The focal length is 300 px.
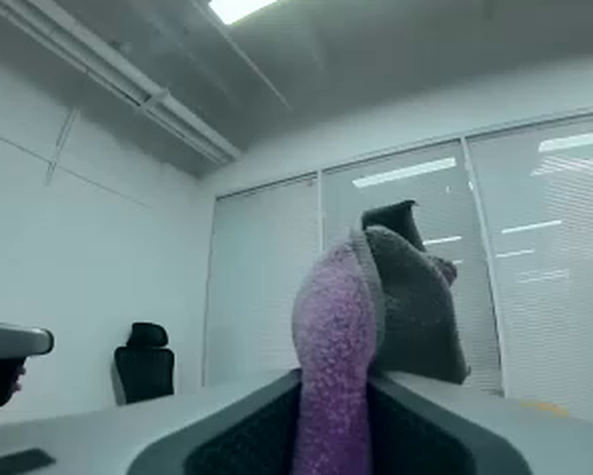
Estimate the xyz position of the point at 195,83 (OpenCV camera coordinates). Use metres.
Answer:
(-1.032, -1.506, 2.757)

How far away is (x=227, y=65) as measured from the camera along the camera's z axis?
8.675 ft

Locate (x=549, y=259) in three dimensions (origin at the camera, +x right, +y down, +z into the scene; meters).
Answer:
(1.420, 0.139, 1.345)

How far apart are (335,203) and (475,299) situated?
116.0 cm

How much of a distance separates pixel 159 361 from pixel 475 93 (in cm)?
312.3

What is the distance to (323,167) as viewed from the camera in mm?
2272

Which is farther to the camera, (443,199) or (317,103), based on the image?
(317,103)

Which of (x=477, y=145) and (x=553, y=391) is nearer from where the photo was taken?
(x=553, y=391)

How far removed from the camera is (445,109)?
6.225 ft

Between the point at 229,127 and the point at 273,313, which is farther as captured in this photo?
the point at 229,127

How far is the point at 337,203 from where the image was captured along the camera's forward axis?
2161 millimetres

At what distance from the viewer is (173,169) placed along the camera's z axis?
2.754m

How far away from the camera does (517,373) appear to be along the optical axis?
1293mm

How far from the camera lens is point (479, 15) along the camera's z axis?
1.890 metres

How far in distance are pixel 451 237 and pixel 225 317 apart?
70.63 inches

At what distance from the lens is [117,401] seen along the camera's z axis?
6.252 ft

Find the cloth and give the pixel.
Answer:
[329, 403]

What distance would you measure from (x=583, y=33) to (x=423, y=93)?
4.849 feet
